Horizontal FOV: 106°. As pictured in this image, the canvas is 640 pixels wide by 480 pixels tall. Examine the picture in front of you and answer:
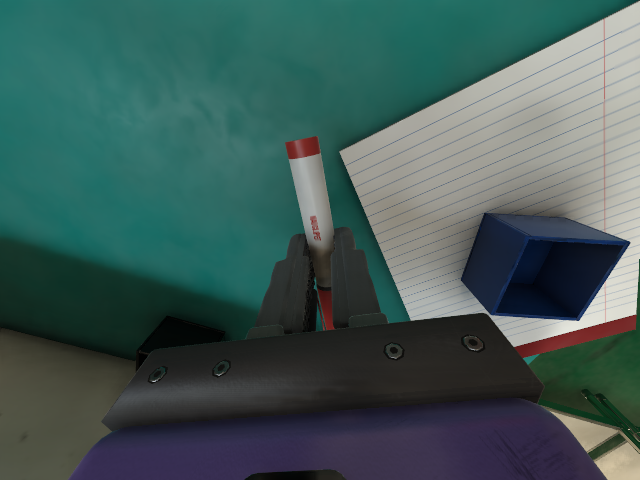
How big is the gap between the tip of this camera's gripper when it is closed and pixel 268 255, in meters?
0.105

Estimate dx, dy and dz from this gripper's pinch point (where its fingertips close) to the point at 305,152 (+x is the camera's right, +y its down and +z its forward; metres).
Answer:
(-0.010, -0.049, -0.037)

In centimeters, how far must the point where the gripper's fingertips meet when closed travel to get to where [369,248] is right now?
9.3

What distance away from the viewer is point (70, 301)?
10.93 inches

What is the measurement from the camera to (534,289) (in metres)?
0.223

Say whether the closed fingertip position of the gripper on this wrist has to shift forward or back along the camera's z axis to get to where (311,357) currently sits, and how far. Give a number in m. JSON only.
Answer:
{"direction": "back", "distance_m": 0.094}

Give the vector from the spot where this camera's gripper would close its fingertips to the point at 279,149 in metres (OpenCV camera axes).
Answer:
(-0.036, -0.081, 0.046)

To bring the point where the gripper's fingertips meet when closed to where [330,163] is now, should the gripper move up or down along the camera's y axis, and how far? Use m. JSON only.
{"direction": "up", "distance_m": 0.071}

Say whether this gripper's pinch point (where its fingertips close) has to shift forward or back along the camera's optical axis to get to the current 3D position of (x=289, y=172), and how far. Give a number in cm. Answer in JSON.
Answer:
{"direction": "forward", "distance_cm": 5.3}

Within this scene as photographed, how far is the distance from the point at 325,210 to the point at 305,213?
1.1 centimetres

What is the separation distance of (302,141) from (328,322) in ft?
0.376

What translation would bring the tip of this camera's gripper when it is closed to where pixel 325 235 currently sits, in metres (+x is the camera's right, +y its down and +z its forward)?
(0.000, -0.009, -0.018)

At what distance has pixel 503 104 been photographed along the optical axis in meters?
0.173

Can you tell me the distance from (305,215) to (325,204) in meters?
0.012

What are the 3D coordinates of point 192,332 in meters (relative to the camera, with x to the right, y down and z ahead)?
(-0.145, 0.105, 0.272)

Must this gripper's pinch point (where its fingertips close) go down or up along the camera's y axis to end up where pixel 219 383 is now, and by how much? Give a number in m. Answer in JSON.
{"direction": "down", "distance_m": 0.028}

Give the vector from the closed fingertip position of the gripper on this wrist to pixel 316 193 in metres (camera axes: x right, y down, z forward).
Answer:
(-0.004, -0.030, -0.028)

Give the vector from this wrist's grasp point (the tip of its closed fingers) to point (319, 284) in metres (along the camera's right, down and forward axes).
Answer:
(-0.003, 0.022, -0.002)

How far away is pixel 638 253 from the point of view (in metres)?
0.218

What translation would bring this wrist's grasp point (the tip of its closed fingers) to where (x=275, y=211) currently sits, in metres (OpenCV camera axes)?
(-0.044, -0.033, 0.069)
